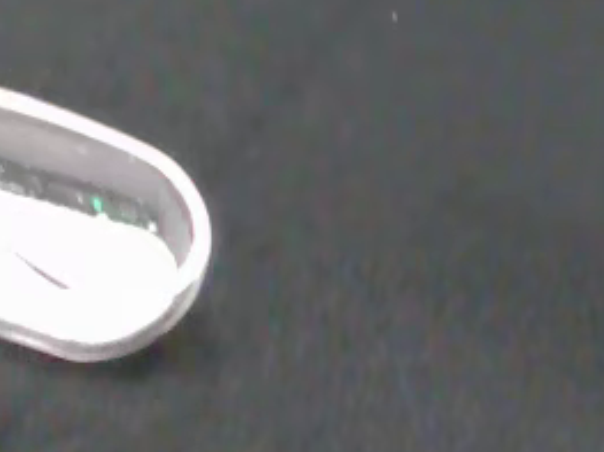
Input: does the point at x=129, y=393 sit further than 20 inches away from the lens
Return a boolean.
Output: False
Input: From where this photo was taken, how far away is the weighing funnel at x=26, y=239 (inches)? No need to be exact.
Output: 9
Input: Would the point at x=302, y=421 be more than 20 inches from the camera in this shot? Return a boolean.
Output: False
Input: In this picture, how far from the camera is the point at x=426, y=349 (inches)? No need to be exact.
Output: 9
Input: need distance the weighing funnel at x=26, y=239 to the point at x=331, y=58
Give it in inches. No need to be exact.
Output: 3
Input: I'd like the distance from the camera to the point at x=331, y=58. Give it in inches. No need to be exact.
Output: 11
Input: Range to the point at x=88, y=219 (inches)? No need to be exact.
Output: 9
